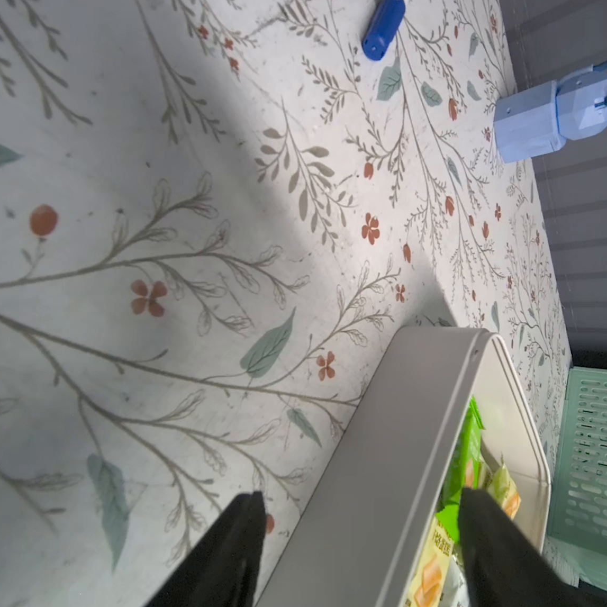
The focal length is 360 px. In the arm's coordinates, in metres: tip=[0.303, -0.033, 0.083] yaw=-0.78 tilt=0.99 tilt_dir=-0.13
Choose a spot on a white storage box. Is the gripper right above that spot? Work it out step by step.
White storage box: pixel (345, 568)
Where the gripper would land: (223, 454)
Gap right in the image ≈ 0.038 m
Gap up in the image ≈ -0.045 m
Image right, in the arm's axes = (cos(yaw), sin(yaw)) = (cos(-0.78), sin(-0.78)) = (0.711, -0.703)
Image up, in the arm's axes = (-sin(yaw), cos(yaw)) = (0.703, 0.711)
Move = gap right × image right + gap up × image up = 0.038 × (0.711, -0.703) + (-0.045) × (0.703, 0.711) = (-0.005, -0.059) m
New position = tip + move = (0.303, -0.033) + (-0.005, -0.059) = (0.298, -0.092) m
Distance to move = √((-0.005)² + (-0.059)²) = 0.059 m
Lined up (within 0.02 m)? 0.059 ≥ 0.02, so no
